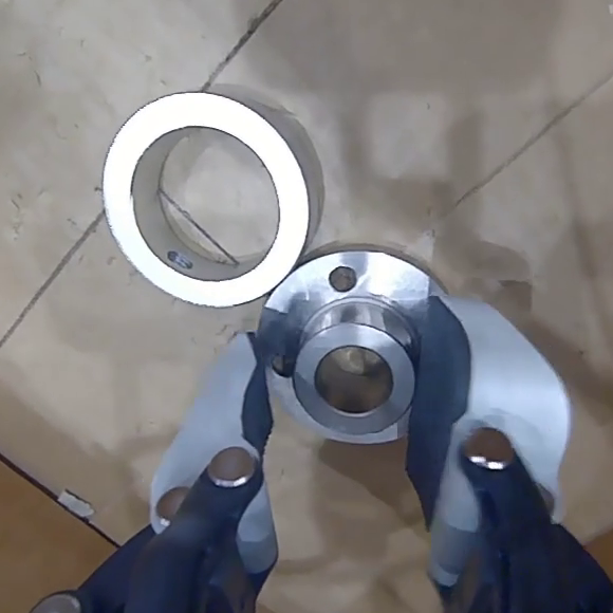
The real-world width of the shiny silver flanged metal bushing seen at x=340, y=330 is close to 3.8cm.
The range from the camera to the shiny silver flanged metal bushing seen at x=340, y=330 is 11.3cm.
